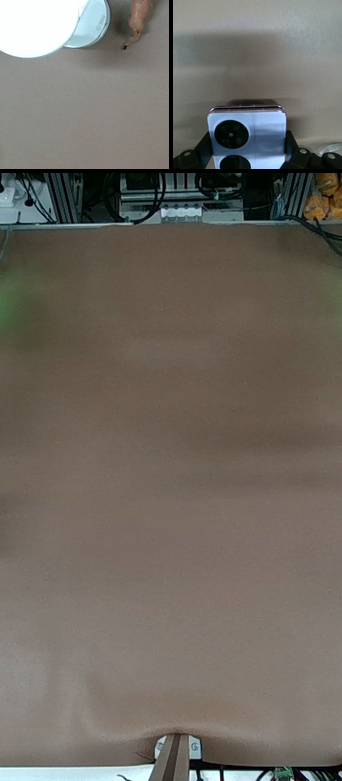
<question>How far off is point <85, 101> from whoever took this picture? Tell me briefly.</question>
<answer>62.7 centimetres.</answer>
<question>Depth reading at the lion statue near <142, 7>? Tell me briefly.</question>
<answer>Maybe 52.7 centimetres.</answer>
<question>Which is the more distant of point <40, 13> and point <93, 96>? Answer in a sentence.</question>
<answer>That's point <93, 96>.</answer>
<question>Check whether the distance from the camera to point <34, 86> is below 34 centimetres. (yes/no)</question>
<answer>No</answer>
